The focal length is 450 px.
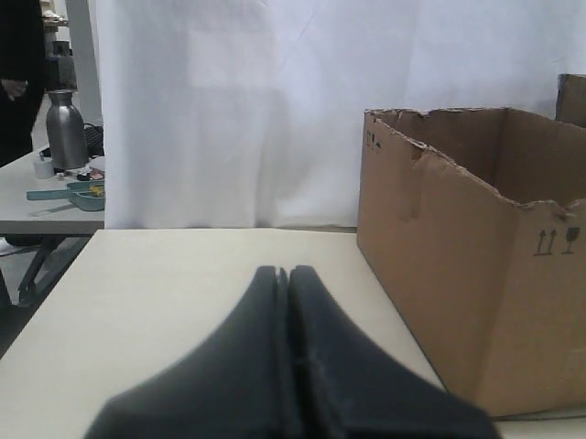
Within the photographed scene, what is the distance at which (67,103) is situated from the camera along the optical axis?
2.533 ft

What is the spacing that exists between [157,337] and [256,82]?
1.083ft

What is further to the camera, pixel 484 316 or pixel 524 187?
pixel 524 187

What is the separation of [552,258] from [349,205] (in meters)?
0.388

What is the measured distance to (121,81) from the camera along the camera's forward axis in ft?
1.815

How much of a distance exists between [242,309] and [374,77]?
0.553m

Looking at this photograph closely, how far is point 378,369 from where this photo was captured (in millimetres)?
71

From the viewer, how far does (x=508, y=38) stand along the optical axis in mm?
586

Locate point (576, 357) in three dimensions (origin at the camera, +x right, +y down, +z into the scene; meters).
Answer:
(0.204, 0.113, 0.326)

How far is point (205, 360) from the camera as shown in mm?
70

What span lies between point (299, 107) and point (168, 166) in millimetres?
196

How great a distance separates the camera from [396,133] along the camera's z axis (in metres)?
0.436

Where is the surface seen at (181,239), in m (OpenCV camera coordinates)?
(-0.153, 0.056, 0.630)

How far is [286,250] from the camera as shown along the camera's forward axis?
1.984ft

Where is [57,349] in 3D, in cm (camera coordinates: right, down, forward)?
(-21.8, 14.0, 42.4)

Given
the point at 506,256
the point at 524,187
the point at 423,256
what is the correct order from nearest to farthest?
the point at 506,256 → the point at 423,256 → the point at 524,187

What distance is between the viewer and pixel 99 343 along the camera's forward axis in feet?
1.420

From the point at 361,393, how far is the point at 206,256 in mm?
541

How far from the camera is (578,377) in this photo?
0.338 meters

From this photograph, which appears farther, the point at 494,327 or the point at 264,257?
the point at 264,257

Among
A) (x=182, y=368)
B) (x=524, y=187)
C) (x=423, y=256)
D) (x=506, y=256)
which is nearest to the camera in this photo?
(x=182, y=368)

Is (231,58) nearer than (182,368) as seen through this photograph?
No

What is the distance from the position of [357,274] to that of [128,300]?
0.267 m
